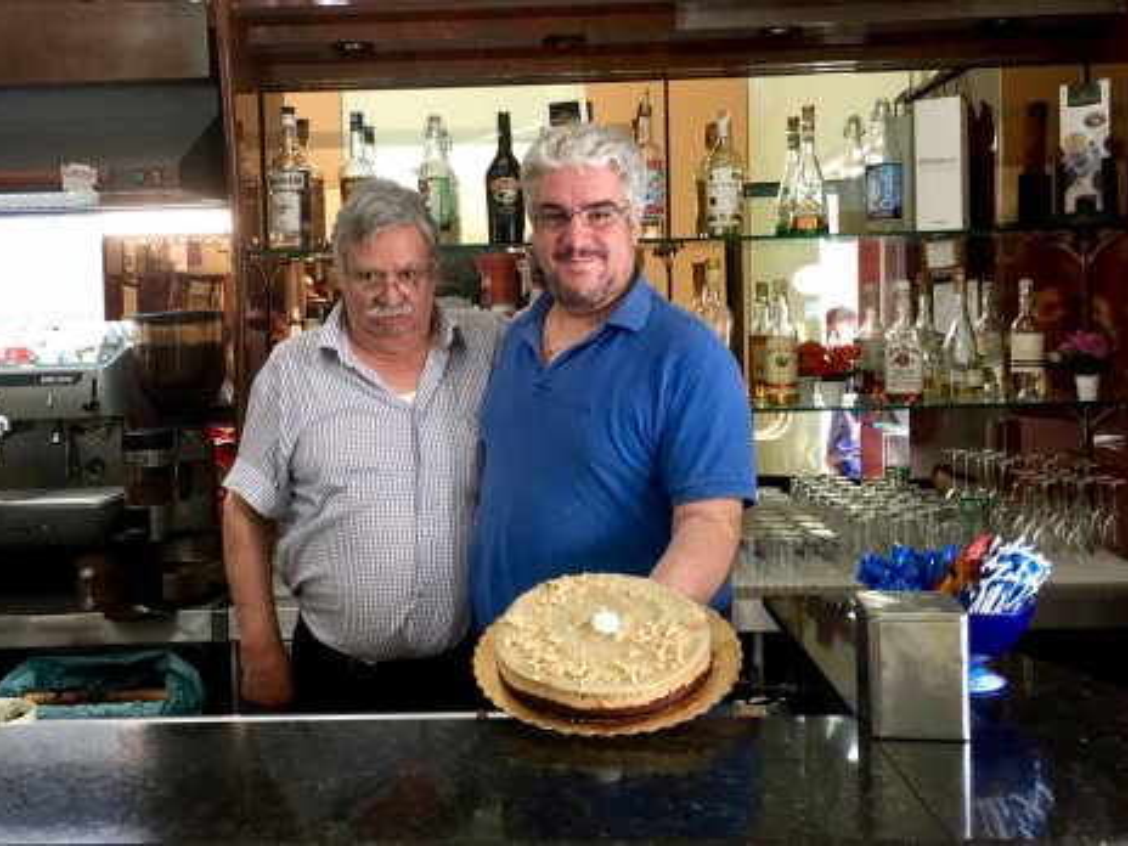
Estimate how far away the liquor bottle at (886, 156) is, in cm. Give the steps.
Endpoints: (883, 97), (883, 230)
Physical size ~ 32.5 cm
Apparent size = 230 - 97 = 133 px
Focal length ~ 1360 px
Depth = focal length * physical size / apparent size = 1360 * 32.5 / 133 = 332.3 cm
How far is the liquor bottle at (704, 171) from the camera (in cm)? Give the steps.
Endpoints: (709, 122), (699, 235)
Physical size ~ 28.7 cm
Apparent size = sqrt((709 - 699)**2 + (235 - 122)**2) = 113 px
Depth = focal length * physical size / apparent size = 1360 * 28.7 / 113 = 345.4 cm
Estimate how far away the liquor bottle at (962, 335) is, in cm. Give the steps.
Endpoints: (956, 272), (970, 398)
Physical size ~ 32.2 cm
Apparent size = sqrt((970 - 956)**2 + (398 - 272)**2) = 127 px
Depth = focal length * physical size / apparent size = 1360 * 32.2 / 127 = 344.8 cm
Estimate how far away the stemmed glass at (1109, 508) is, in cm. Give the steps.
Endpoints: (1112, 476), (1107, 549)
Physical size ~ 17.9 cm
Apparent size = sqrt((1112 - 1107)**2 + (549 - 476)**2) = 73 px
Depth = focal length * physical size / apparent size = 1360 * 17.9 / 73 = 333.5 cm
